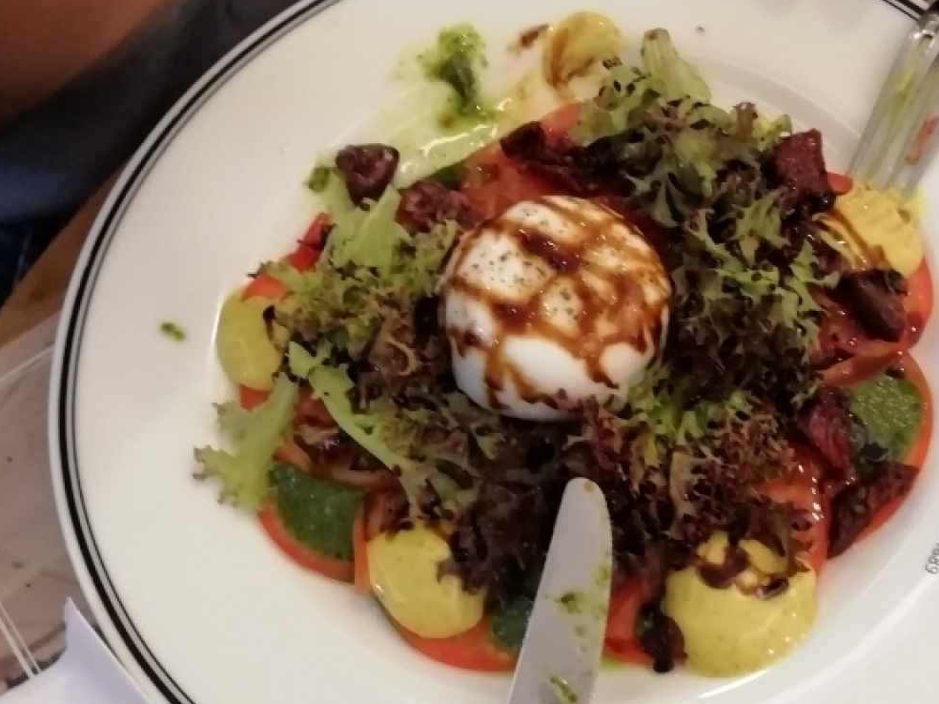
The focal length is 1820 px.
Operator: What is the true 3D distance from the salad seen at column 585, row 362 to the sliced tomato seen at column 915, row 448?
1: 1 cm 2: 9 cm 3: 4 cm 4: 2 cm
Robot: 2
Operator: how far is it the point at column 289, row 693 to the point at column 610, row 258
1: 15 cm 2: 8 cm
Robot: 1
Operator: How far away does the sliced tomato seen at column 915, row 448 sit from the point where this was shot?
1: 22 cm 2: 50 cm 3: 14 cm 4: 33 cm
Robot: 2
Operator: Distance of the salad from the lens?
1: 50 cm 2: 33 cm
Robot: 1
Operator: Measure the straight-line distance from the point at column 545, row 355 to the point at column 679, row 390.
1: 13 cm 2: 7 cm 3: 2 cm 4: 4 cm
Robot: 4
